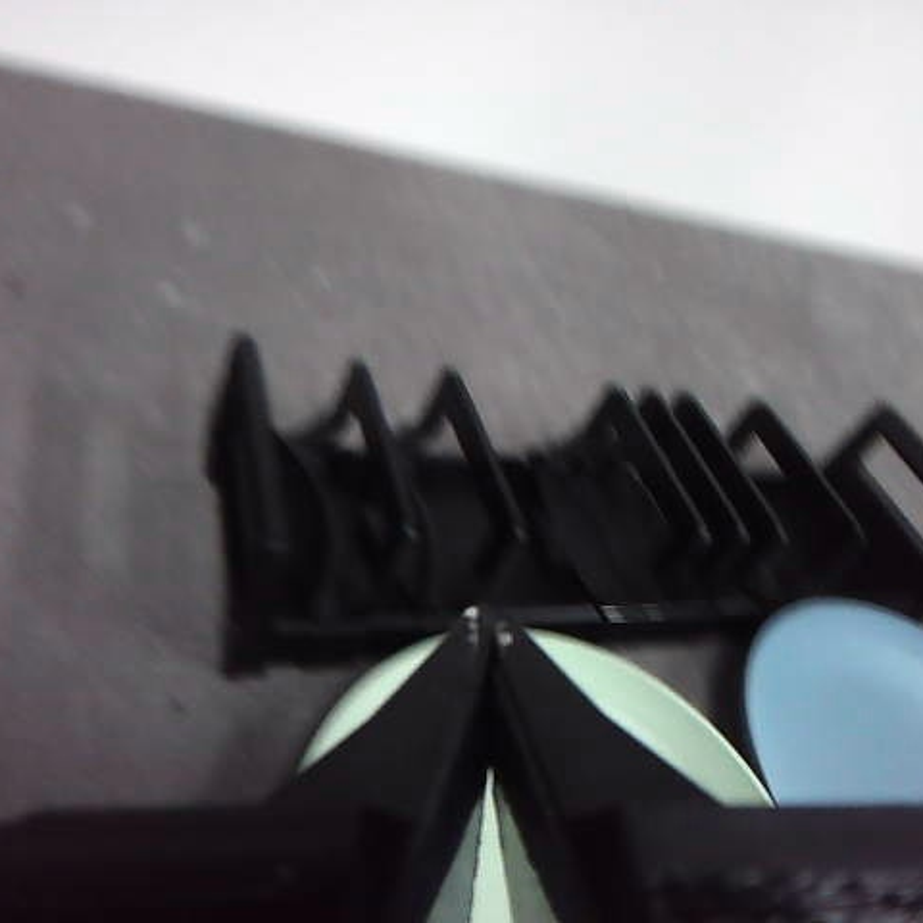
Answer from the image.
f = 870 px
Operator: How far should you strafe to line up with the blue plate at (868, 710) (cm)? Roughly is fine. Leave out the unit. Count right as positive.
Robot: 20
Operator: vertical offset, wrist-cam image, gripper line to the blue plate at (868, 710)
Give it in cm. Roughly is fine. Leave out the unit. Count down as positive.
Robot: 21
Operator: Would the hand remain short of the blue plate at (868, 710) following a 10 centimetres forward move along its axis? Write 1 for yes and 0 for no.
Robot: 1
